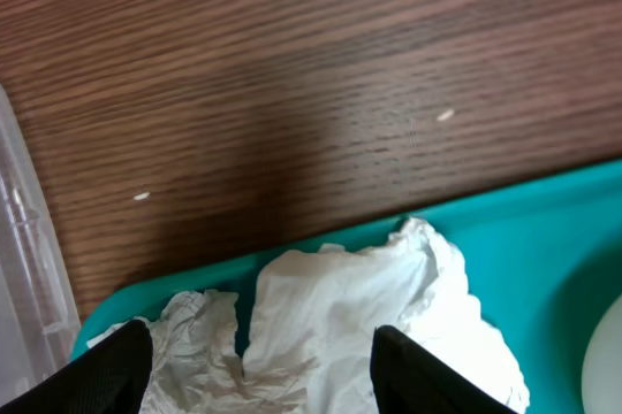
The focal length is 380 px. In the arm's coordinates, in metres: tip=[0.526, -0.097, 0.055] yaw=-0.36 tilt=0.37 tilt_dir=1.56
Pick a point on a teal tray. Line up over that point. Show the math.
Teal tray: at (560, 219)
Where the gripper would land: (271, 303)
Offset right in the picture ~ 0.100 m
Offset up in the picture ~ 0.027 m
Picture right, in the arm's axes = (cos(yaw), sin(yaw)) = (cos(-0.36), sin(-0.36)) = (0.936, -0.352)
Picture up, in the arm's axes = (-sin(yaw), cos(yaw)) = (0.352, 0.936)
Move = offset right * picture right + offset up * picture up = 0.100 * (0.936, -0.352) + 0.027 * (0.352, 0.936) = (0.103, -0.010) m
New position = tip + move = (0.526, -0.097) + (0.103, -0.010) = (0.629, -0.107) m
Length of the move = sqrt(0.103**2 + (-0.010)**2) = 0.103 m
Lined up to begin with (within 0.02 m)? 0.103 >= 0.02, so no
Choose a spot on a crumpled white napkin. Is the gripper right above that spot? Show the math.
Crumpled white napkin: at (355, 300)
Where the gripper would land: (271, 303)
Offset right in the picture ~ 0.027 m
Offset up in the picture ~ 0.002 m
Picture right, in the arm's axes = (cos(yaw), sin(yaw)) = (cos(-0.36), sin(-0.36)) = (0.936, -0.352)
Picture up, in the arm's axes = (-sin(yaw), cos(yaw)) = (0.352, 0.936)
Move = offset right * picture right + offset up * picture up = 0.027 * (0.936, -0.352) + 0.002 * (0.352, 0.936) = (0.026, -0.008) m
New position = tip + move = (0.526, -0.097) + (0.026, -0.008) = (0.552, -0.105) m
Length of the move = sqrt(0.026**2 + (-0.008)**2) = 0.027 m
Lined up (within 0.02 m)? 0.027 >= 0.02, so no
